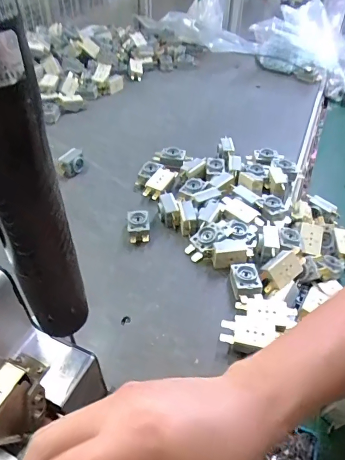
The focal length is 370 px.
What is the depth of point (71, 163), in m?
0.540
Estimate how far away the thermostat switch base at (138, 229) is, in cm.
46.3
